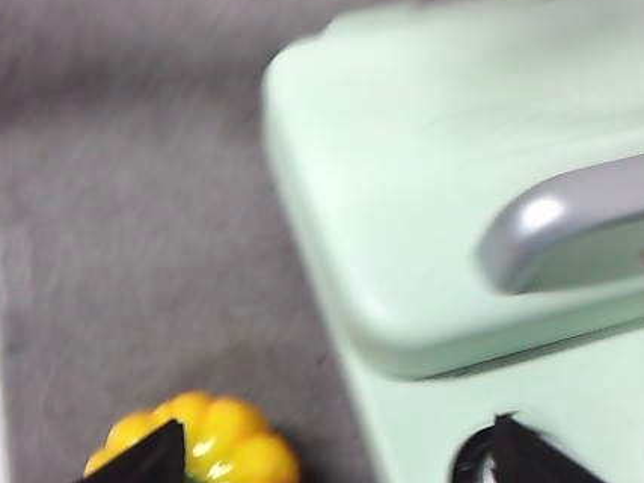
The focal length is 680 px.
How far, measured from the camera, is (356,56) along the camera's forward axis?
1.027 ft

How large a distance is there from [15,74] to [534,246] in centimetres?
34.2

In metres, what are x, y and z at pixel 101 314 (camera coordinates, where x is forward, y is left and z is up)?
(0.338, 0.109, -0.036)

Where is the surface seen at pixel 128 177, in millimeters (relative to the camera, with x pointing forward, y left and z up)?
(385, 107, 36)

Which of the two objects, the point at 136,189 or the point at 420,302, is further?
the point at 136,189

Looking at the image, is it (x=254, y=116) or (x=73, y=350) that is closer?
(x=73, y=350)

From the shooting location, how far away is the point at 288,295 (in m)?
0.346

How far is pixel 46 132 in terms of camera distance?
402 mm

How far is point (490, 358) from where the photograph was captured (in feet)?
0.860

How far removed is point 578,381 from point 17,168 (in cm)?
31.2

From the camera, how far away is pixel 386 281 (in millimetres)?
248

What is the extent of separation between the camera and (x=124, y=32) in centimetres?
44.9

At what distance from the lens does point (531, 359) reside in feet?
0.874

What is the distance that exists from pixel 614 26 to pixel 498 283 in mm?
166

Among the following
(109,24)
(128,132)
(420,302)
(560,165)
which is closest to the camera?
(420,302)

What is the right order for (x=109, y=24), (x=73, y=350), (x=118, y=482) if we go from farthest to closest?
1. (x=109, y=24)
2. (x=73, y=350)
3. (x=118, y=482)

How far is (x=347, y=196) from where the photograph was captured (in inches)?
10.58

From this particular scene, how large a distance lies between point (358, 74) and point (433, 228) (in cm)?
8.7

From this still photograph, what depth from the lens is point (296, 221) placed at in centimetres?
31.2

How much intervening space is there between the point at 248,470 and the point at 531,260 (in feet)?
0.417

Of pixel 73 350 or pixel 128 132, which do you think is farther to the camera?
pixel 128 132

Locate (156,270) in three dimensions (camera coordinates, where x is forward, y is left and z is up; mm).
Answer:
(352, 85, -15)

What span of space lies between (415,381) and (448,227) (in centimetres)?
6.1
